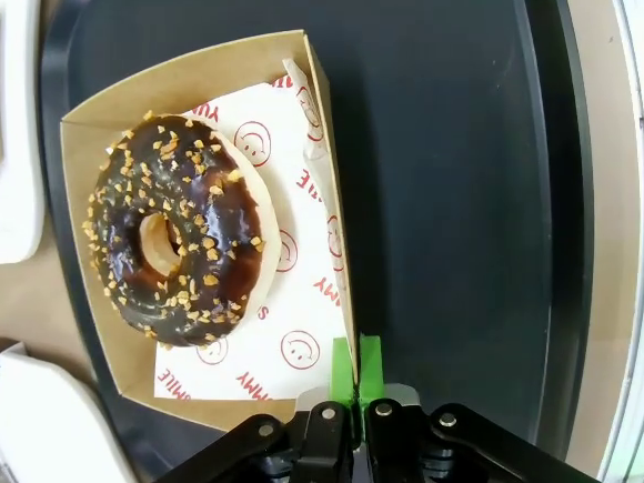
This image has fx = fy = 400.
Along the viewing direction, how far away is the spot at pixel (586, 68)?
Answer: Around 0.117 meters.
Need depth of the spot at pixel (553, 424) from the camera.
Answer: Roughly 0.147 meters.
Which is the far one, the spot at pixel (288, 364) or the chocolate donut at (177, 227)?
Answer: The spot at pixel (288, 364) lies farther out.
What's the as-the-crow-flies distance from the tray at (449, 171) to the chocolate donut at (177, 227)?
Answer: Approximately 0.101 meters.
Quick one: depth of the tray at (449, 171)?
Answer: That's 0.147 meters.
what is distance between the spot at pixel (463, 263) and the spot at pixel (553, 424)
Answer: Estimated: 0.088 meters.
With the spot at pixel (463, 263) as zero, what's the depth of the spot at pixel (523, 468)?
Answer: Close to -0.079 meters.
